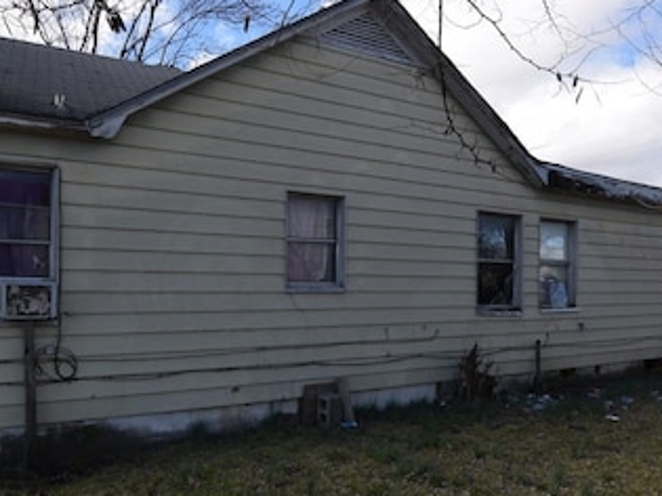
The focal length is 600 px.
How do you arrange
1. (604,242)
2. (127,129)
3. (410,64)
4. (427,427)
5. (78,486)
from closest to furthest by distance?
(78,486)
(127,129)
(427,427)
(410,64)
(604,242)

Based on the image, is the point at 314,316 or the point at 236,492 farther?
the point at 314,316

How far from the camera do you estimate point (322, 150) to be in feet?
23.5

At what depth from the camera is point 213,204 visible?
6.12 m

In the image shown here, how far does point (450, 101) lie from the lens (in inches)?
339

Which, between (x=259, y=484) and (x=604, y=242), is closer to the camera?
(x=259, y=484)

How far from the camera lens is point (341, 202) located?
7.31 m

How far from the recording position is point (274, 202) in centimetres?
664

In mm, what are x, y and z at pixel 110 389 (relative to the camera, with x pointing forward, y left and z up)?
(5240, 2044, -1317)

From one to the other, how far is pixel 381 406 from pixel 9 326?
453 cm

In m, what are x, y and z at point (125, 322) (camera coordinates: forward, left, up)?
(5.38, 1.94, -0.70)

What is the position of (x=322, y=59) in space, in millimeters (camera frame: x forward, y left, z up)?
(7310, 156, 2161)

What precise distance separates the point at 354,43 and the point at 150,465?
5.45 metres

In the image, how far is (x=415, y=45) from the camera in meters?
8.33

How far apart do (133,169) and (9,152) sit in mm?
1142

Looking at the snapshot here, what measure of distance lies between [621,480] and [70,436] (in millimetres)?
4647

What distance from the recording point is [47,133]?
4968mm

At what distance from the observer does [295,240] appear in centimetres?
687

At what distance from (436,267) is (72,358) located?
4891mm

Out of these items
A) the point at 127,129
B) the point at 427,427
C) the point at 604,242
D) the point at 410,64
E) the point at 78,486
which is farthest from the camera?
the point at 604,242

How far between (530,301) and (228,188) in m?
5.22

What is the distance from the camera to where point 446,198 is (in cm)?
848

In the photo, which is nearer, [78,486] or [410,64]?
[78,486]
